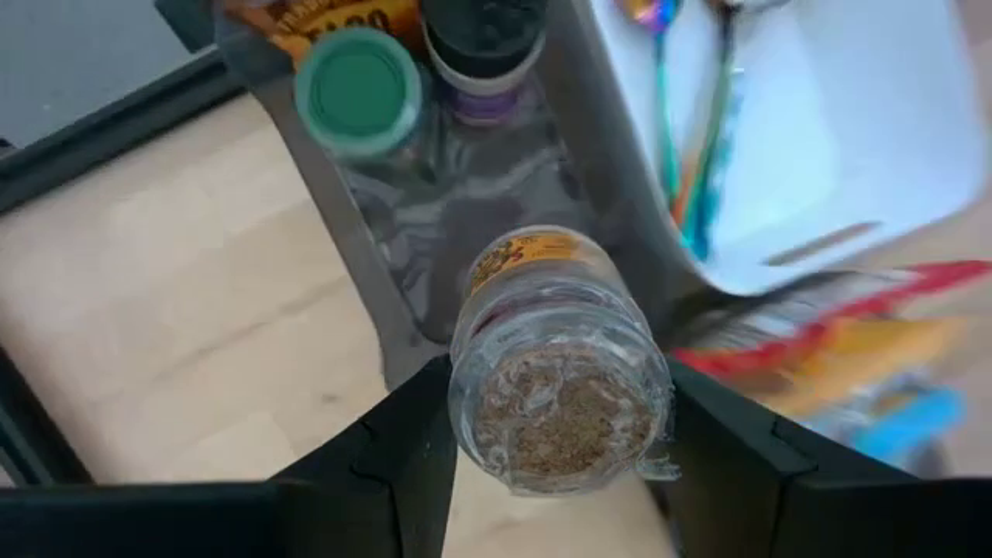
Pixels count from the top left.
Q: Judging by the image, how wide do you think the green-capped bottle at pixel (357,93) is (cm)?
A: 4.6 centimeters
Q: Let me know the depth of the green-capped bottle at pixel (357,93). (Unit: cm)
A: 17.7 centimeters
